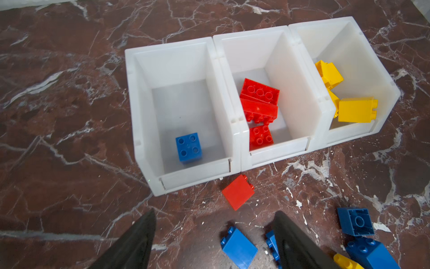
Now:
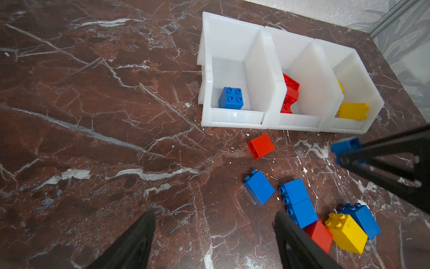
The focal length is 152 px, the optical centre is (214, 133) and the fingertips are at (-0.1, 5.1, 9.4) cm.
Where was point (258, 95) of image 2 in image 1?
[222, 131]
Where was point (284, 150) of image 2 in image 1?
[269, 184]
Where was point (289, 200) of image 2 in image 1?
[277, 257]
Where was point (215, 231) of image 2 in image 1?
out of view
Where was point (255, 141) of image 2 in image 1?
[228, 190]
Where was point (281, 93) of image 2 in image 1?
[243, 135]
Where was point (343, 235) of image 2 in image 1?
out of view
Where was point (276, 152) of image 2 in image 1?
[259, 190]
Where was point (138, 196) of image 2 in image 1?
out of view
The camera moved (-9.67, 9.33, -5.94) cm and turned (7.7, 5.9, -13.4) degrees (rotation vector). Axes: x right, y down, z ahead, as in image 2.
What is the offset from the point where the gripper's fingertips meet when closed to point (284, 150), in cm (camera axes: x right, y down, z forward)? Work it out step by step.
Match in image 1: (269, 184)
Lens distortion: small
Without the rotation = (269, 184) rotated by (-7.7, -5.9, 13.4) degrees = (239, 216)
Shift in y = 216 - 150 = 66 px
Pixels from centre = 216 - 133 = 83 px
Depth = (focal length × move down - pixels from centre × move ahead) / shift = (152 × 9.33 - 83 × (-5.94)) / 66 = (1418.16 - (-493.02)) / 66 = 1911.18 / 66 = 29.0 cm
Right of the camera ≈ 13.4 cm
Down from the camera ≈ 3.1 cm
From the fingertips = (right, down, depth) - fingertips = (13.4, 3.1, 29.0) - (-0.1, 5.1, 9.4) = (13.5, -2.0, 19.6) cm
Would the fingertips close on that exact spot? no
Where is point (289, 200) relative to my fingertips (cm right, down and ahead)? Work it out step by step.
Match in image 1: (277, 257)
Lens distortion: small
Without the rotation = (277, 257) rotated by (-7.7, -5.9, 13.4) degrees = (231, 302)
Shift in y = 302 - 200 = 102 px
Pixels from centre = 302 - 133 = 169 px
Depth = (focal length × move down - pixels from centre × move ahead) / shift = (152 × 9.33 - 169 × (-5.94)) / 102 = (1418.16 - (-1003.86)) / 102 = 2422.02 / 102 = 23.7 cm
Right of the camera ≈ 11.8 cm
Down from the camera ≈ 9.9 cm
From the fingertips = (right, down, depth) - fingertips = (11.8, 9.9, 23.7) - (-0.1, 5.1, 9.4) = (11.9, 4.8, 14.3) cm
Would the fingertips close on that exact spot? no
